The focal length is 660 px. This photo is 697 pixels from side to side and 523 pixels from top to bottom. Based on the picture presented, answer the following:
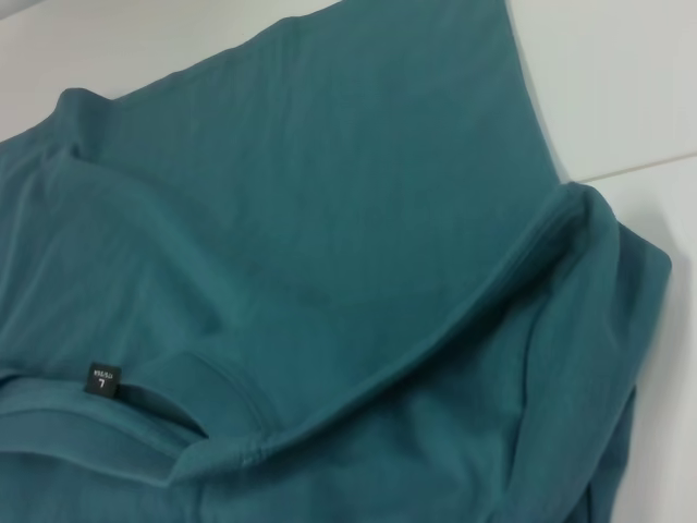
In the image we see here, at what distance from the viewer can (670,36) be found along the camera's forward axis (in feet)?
1.145

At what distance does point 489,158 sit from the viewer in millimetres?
342

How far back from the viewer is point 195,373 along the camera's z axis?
321 mm

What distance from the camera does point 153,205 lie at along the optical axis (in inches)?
17.32

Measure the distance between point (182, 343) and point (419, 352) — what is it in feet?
0.440

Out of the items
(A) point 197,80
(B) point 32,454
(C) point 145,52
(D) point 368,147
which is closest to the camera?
(B) point 32,454

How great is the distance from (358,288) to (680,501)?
0.523 feet

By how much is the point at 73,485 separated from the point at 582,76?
0.326m

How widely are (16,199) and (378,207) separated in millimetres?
334

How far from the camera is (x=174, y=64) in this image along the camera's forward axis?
58.7 centimetres

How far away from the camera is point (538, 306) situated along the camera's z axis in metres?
0.268

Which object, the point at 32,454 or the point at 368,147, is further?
the point at 368,147

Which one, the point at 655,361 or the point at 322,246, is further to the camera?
the point at 322,246

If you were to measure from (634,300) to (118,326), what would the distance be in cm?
26.7

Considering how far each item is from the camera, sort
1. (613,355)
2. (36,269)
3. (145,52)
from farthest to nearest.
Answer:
(145,52) → (36,269) → (613,355)

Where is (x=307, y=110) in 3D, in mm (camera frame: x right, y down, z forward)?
(-32, -104, 445)

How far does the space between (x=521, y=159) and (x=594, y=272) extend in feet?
0.300

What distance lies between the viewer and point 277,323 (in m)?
0.322

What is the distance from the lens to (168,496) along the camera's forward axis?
10.98 inches

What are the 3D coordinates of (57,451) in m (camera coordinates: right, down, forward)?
(-0.145, 0.091, 0.324)

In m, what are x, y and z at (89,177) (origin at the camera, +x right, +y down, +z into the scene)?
(-0.202, -0.067, 0.507)

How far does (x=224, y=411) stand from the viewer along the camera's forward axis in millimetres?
297

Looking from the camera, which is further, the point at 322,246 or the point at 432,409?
the point at 322,246
